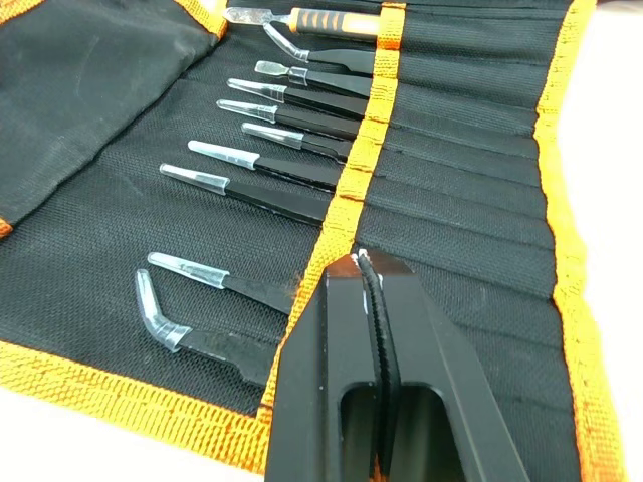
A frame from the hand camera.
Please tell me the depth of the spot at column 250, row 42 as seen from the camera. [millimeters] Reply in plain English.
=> 183 mm.
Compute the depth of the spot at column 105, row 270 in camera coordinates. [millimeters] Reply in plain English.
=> The depth is 108 mm.
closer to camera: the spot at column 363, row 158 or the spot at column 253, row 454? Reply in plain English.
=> The spot at column 253, row 454 sits closer.
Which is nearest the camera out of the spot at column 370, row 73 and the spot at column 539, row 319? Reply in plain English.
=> The spot at column 539, row 319 is closer.
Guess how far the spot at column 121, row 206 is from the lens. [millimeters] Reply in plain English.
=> That's 122 mm.
